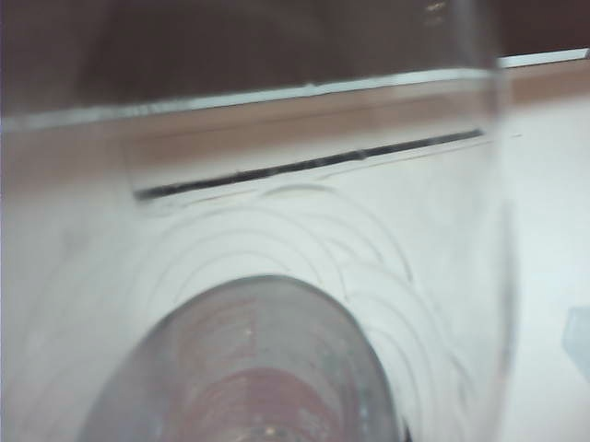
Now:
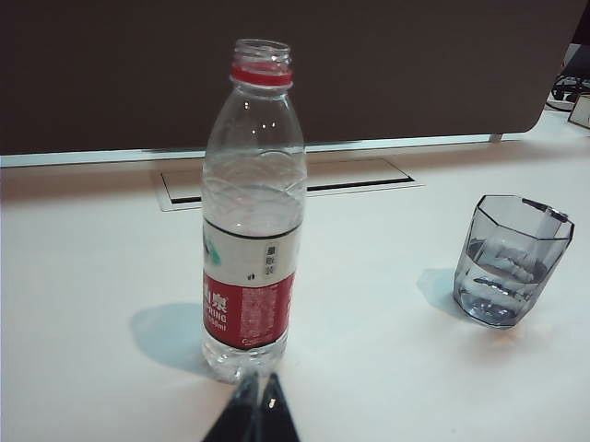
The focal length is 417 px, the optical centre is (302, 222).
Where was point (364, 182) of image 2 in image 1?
[426, 139]
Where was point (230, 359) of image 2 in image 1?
out of view
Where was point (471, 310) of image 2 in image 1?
out of view
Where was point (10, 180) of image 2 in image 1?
out of view
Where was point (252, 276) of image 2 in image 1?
out of view
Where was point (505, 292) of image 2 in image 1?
out of view
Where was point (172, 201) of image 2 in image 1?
[136, 194]
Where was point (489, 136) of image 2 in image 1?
[581, 53]
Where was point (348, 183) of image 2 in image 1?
[403, 142]
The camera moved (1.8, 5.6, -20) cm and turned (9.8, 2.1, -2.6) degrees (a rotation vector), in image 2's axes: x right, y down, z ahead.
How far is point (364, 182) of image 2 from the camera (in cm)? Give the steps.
Same point in image 1: (426, 139)
Lens distortion: small
Without the rotation = (426, 139) rotated by (-9.8, -2.1, 2.6) degrees = (409, 217)
Disparity in x = 409 − 364 = 45 px
Pixels from centre = 409 − 302 = 107 px
Depth = (focal length × move right − pixels from centre × move ahead) ÷ disparity = (417 × 1.8 − 107 × (-20)) ÷ 45 = (750.6 − (-2140)) ÷ 45 = 2890.6 ÷ 45 = 64.2 cm
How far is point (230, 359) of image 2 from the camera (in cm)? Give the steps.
Same point in image 1: out of view, so can't triangulate
Depth ≈ 29.2 cm
